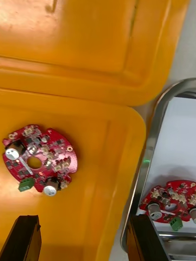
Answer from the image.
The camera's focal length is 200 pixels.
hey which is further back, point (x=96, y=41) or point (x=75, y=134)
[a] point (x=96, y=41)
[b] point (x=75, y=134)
b
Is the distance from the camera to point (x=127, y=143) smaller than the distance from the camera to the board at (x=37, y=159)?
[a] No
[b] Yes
b
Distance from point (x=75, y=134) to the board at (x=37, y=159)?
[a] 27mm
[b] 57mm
b
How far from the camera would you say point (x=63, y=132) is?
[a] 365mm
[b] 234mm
b
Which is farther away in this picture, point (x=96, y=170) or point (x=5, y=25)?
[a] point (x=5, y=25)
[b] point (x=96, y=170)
b
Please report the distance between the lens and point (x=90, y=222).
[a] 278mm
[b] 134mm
a
